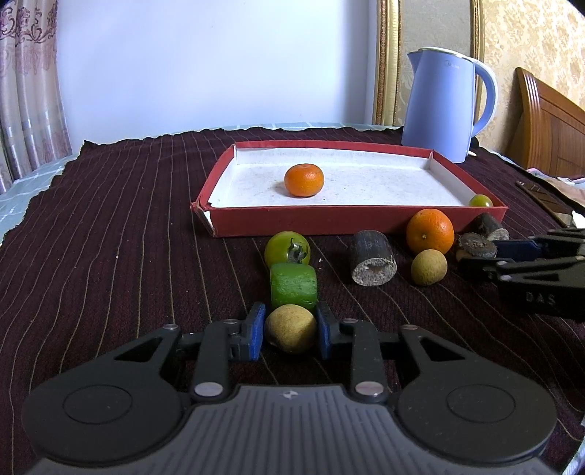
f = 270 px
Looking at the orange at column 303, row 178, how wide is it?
44 millimetres.
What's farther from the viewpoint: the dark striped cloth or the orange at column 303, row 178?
The orange.
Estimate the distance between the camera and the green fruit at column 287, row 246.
185 millimetres.
